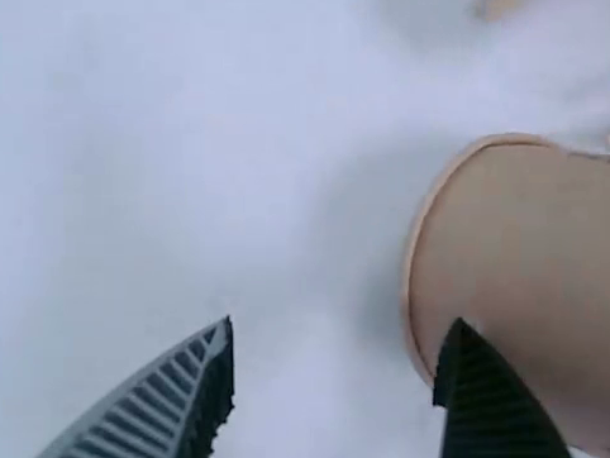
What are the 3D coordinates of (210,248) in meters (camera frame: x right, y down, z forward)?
(-0.033, 0.007, 0.198)

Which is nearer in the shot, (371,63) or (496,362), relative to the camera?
(496,362)

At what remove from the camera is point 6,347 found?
223 mm

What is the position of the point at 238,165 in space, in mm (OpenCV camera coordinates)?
(-22, -22, 193)

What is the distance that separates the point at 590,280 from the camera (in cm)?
11.3

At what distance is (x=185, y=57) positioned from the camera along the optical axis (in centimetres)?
19.4

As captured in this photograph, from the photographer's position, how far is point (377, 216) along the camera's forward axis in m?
0.183

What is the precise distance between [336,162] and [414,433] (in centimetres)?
8.9

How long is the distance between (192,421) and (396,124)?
11.3cm

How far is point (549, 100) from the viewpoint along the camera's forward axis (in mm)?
169

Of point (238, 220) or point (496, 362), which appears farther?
point (238, 220)

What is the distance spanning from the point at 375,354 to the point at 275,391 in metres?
0.037

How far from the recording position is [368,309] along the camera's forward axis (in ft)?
0.611

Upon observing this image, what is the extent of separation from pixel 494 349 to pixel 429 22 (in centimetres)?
10.0

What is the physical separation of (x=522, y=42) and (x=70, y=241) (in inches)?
6.53

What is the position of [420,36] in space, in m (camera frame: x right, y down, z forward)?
(0.034, -0.057, 0.175)

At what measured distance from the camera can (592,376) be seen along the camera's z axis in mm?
112

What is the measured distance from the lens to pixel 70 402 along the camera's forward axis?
0.714 ft

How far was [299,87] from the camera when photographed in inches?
7.30

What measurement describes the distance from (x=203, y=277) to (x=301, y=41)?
8.6cm

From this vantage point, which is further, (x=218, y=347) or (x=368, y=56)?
(x=368, y=56)
